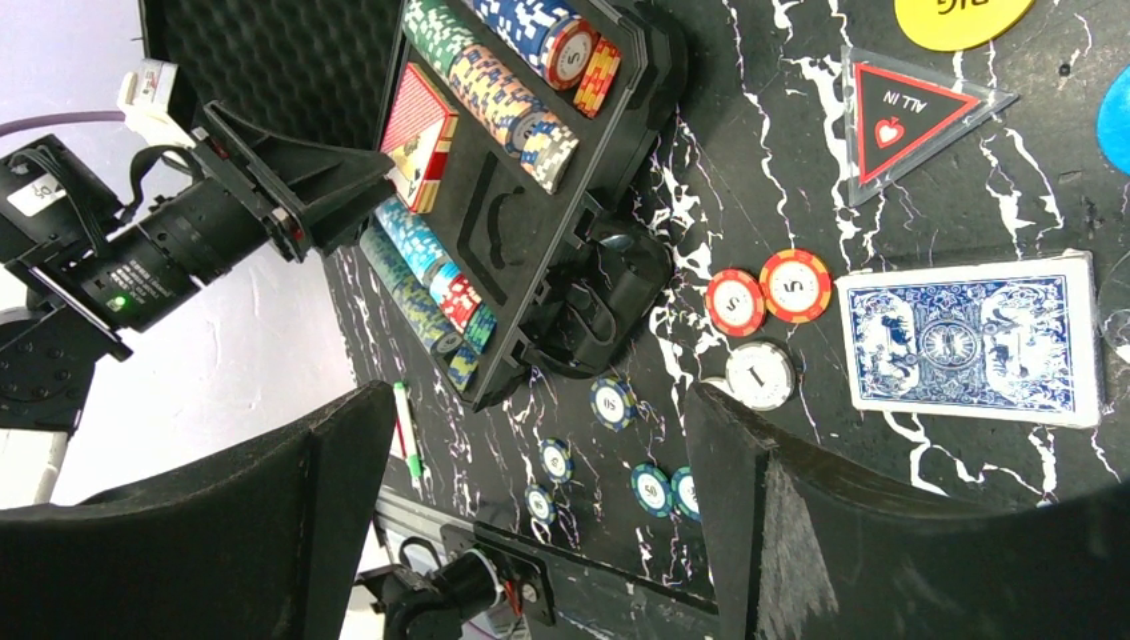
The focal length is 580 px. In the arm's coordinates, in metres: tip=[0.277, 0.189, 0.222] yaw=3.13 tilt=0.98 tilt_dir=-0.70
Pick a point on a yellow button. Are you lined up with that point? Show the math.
Yellow button: pixel (948, 26)
Spot straight below the gripper: (848, 278)
Offset right in the picture ≈ 0.020 m
Offset up in the picture ≈ 0.106 m
Picture right, in the arm's axes = (cos(yaw), sin(yaw)) = (cos(3.13), sin(3.13)) = (-1.000, 0.012)
Picture up, in the arm's axes = (-sin(yaw), cos(yaw)) = (-0.012, -1.000)
Move = offset right · picture right + offset up · picture up = 0.020 · (-1.000, 0.012) + 0.106 · (-0.012, -1.000) = (-0.021, -0.106) m
Goal = tip + move = (0.277, 0.189) + (-0.021, -0.106) = (0.256, 0.083) m
Length of the move = √((-0.021)² + (-0.106)²) = 0.108 m
Lined up (within 0.02 m)? 0.108 ≥ 0.02, so no
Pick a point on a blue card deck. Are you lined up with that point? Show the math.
Blue card deck: pixel (966, 336)
Spot straight below the gripper: (848, 278)
Offset right in the picture ≈ 0.051 m
Offset up in the picture ≈ -0.015 m
Picture right, in the arm's axes = (cos(yaw), sin(yaw)) = (cos(3.13), sin(3.13)) = (-1.000, 0.012)
Picture up, in the arm's axes = (-sin(yaw), cos(yaw)) = (-0.012, -1.000)
Move = offset right · picture right + offset up · picture up = 0.051 · (-1.000, 0.012) + (-0.015) · (-0.012, -1.000) = (-0.051, 0.016) m
Goal = tip + move = (0.277, 0.189) + (-0.051, 0.016) = (0.226, 0.205) m
Length of the move = √((-0.051)² + 0.016²) = 0.053 m
Lined up (within 0.02 m)? 0.053 ≥ 0.02, so no
